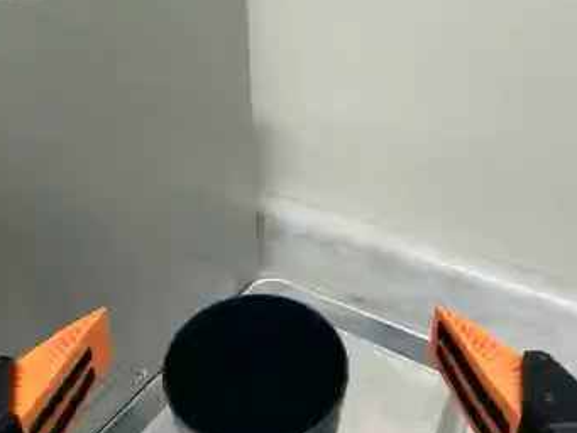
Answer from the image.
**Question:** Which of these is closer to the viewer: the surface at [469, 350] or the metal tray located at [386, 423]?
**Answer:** The surface at [469, 350].

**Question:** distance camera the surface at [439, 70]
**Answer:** 33.0 centimetres.

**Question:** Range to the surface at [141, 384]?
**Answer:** 32.6 centimetres.

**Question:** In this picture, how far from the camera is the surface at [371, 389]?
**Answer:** 37.2 centimetres.

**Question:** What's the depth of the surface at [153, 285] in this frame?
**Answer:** 30.5 centimetres.

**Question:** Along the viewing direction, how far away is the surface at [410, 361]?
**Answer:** 39.2 centimetres.

